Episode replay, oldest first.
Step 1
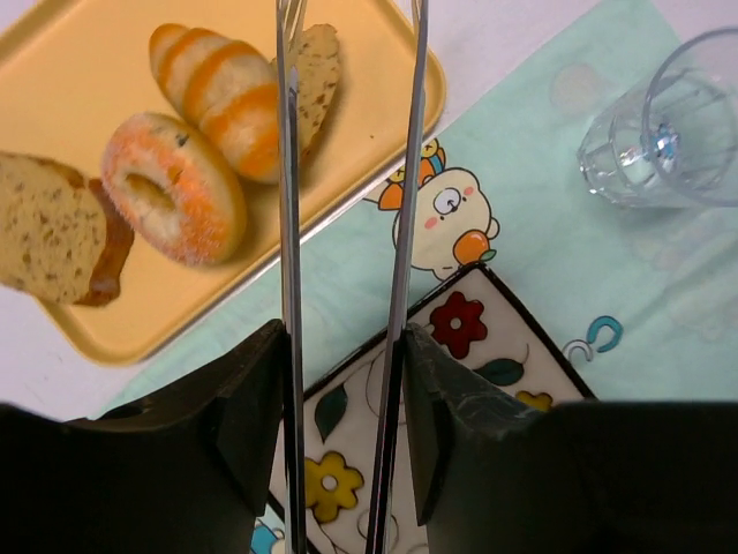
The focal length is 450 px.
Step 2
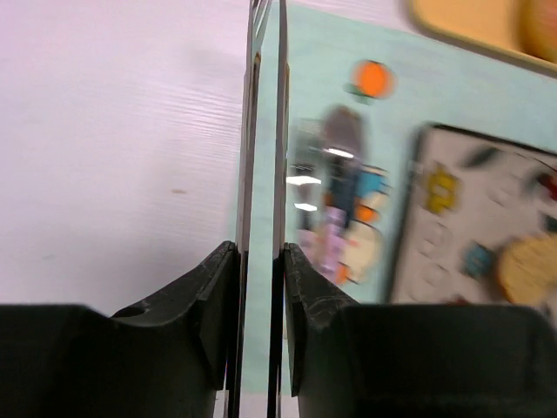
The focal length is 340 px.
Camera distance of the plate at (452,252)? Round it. 0.34 m
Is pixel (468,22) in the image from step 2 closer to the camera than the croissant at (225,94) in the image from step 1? No
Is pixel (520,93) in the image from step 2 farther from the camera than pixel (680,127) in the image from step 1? Yes
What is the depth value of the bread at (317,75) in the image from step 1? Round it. 0.28 m
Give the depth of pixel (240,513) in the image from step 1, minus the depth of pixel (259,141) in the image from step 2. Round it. -0.21 m
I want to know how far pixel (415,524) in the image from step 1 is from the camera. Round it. 0.31 m
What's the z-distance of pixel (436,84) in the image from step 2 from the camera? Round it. 0.33 m
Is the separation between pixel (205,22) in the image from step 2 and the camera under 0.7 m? Yes
